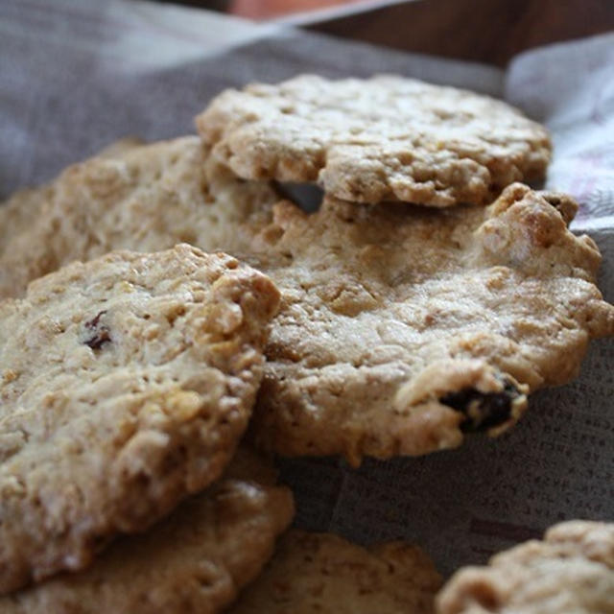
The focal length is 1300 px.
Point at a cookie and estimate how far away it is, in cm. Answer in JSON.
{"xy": [375, 138], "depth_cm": 24.8}
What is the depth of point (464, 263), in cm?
23.5
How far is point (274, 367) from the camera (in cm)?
21.9
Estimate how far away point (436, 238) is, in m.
0.240
